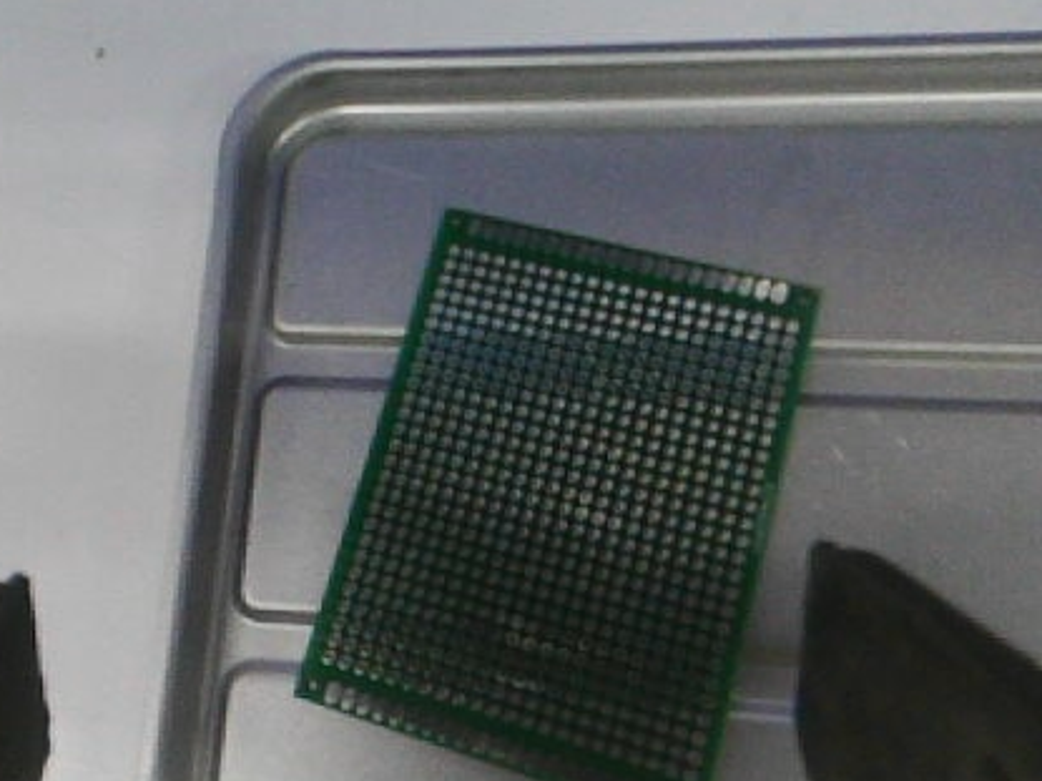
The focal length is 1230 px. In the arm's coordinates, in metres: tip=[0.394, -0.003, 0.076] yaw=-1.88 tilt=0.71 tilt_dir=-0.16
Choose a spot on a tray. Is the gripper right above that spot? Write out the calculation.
Tray: pixel (988, 199)
Where the gripper would land: (488, 696)
Error right in the picture ~ 0.081 m
Error up in the picture ~ 0.073 m
Picture right, in the arm's axes = (cos(yaw), sin(yaw)) = (cos(-1.88), sin(-1.88)) = (-0.304, -0.953)
Picture up, in the arm's axes = (-sin(yaw), cos(yaw)) = (0.953, -0.304)
Move = error right * picture right + error up * picture up = 0.081 * (-0.304, -0.953) + 0.073 * (0.953, -0.304) = (0.045, -0.099) m
Goal = tip + move = (0.394, -0.003) + (0.045, -0.099) = (0.439, -0.102) m
Length of the move = sqrt(0.045**2 + (-0.099)**2) = 0.109 m
Lined up (within 0.02 m)? 0.109 >= 0.02, so no
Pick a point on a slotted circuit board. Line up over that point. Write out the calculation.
Slotted circuit board: pixel (536, 606)
Where the gripper would land: (488, 696)
Error right in the picture ~ 0.007 m
Error up in the picture ~ 0.013 m
Picture right, in the arm's axes = (cos(yaw), sin(yaw)) = (cos(-1.88), sin(-1.88)) = (-0.304, -0.953)
Picture up, in the arm's axes = (-sin(yaw), cos(yaw)) = (0.953, -0.304)
Move = error right * picture right + error up * picture up = 0.007 * (-0.304, -0.953) + 0.013 * (0.953, -0.304) = (0.010, -0.011) m
Goal = tip + move = (0.394, -0.003) + (0.010, -0.011) = (0.404, -0.014) m
Length of the move = sqrt(0.010**2 + (-0.011)**2) = 0.015 m
Lined up before the move (within 0.02 m)? 0.015 < 0.02, so yes
